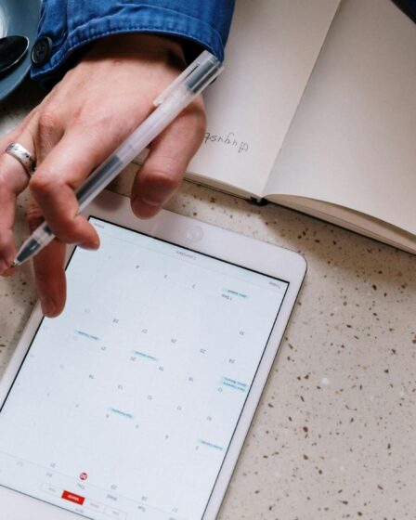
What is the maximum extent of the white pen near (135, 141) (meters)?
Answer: Around 0.143 m long.
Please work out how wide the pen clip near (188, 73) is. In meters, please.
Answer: I'd put it at 0.004 m.
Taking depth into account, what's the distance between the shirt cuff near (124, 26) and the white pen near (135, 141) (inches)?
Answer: Somewhere around 2.4 in.
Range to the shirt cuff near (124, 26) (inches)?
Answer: It's roughly 19.1 in from the lens.
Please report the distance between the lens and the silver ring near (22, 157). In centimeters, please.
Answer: The camera is 49.3 cm from the silver ring near (22, 157).
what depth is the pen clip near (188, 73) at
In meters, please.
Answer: It's roughly 0.486 m from the lens.
